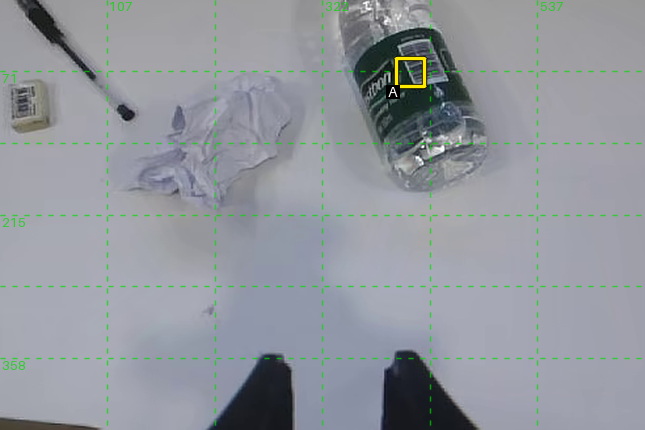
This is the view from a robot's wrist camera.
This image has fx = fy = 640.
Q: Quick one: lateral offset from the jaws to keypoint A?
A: 5.0 cm right, roughly.
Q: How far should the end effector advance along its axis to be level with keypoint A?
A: Roughly 28.2 cm ahead of the tips.
